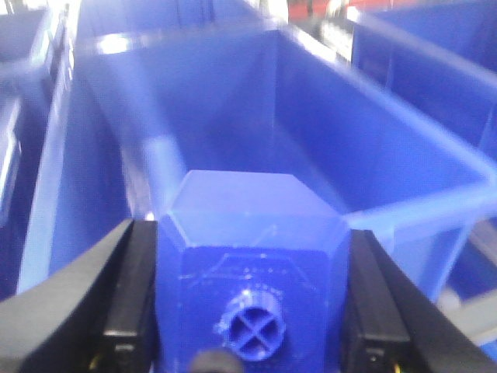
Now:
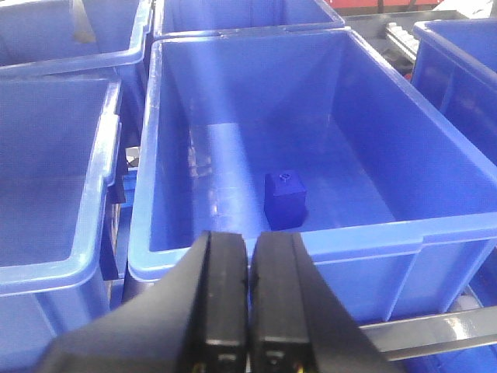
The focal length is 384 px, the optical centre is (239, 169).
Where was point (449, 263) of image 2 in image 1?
[425, 256]
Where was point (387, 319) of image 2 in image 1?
hidden
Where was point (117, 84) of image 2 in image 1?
[16, 98]
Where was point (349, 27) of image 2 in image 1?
[279, 23]
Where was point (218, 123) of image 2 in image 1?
[152, 137]
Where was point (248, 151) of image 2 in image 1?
[188, 164]
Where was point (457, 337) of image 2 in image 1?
hidden
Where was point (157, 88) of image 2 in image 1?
[66, 99]
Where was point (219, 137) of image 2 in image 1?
[154, 154]
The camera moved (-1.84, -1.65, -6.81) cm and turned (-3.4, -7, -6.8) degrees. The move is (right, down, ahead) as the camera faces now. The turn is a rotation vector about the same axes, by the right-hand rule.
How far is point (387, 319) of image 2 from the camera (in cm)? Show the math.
Same point in image 1: hidden, so can't triangulate
Estimated depth ≈ 41.6 cm
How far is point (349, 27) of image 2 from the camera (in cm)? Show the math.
Same point in image 1: (279, 23)
Lens distortion: small
Corrected for the turn = (279, 23) rotated by (3.4, 7, 6.8) degrees = (348, 1)
Shift in y = 1 - 27 = -26 px
Pixels from centre = 1 - 169 = -168 px
Depth = (focal length · move down - pixels from centre · move ahead) / shift = (384 · (-1.65) - (-168) · (-6.81)) / (-26) = (-633.6 - 1144.08) / (-26) = -1777.68 / (-26) = 68.4 cm
